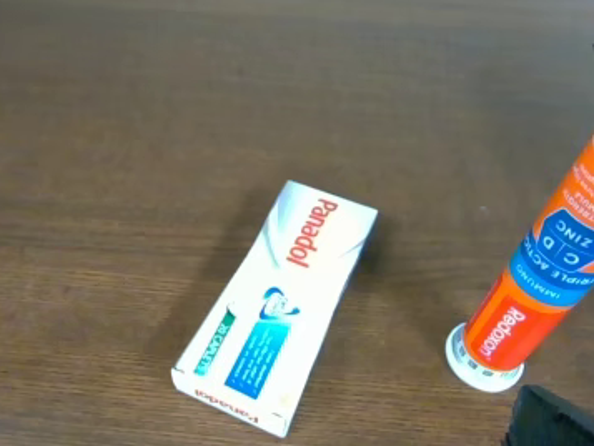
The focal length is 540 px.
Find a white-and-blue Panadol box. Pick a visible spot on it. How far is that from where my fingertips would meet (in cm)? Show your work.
Where the fingertips would meet: at (247, 418), depth ≈ 9.5 cm
White-and-blue Panadol box: at (245, 361), depth ≈ 21.6 cm
Ahead = object depth - fingertip depth = 21.6 - 9.5 = 12.1 cm
Right of the fingertips ≈ -0.2 cm
Down from the fingertips ≈ 2.0 cm
Distance = sqrt(ahead^2 + right^2 + down^2) = sqrt(12.1^2 + (-0.2)^2 + 2.0^2) = 12.3 cm
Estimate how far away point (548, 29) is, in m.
0.46
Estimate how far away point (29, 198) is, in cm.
31.1
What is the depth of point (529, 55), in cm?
43.3
